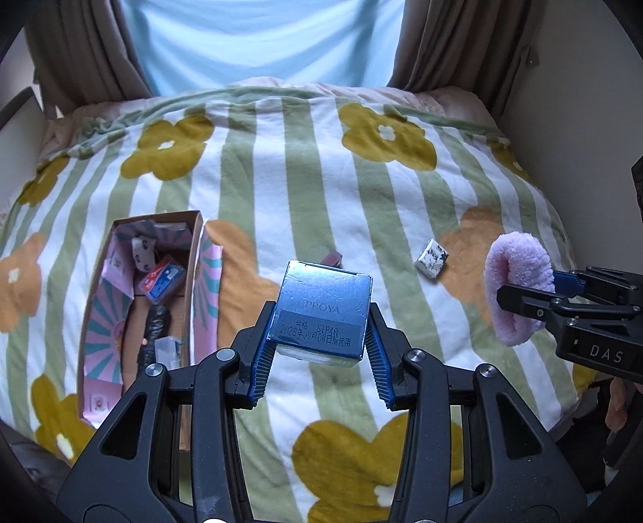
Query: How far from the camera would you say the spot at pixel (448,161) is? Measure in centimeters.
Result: 49.2 centimeters.
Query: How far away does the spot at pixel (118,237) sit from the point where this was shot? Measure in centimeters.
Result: 30.6 centimeters.
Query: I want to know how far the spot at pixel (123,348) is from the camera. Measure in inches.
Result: 11.6 inches.
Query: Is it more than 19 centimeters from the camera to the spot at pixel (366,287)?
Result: No.
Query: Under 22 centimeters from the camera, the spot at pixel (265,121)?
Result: No.
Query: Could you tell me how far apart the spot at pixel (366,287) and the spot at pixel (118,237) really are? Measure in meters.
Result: 0.408 meters.
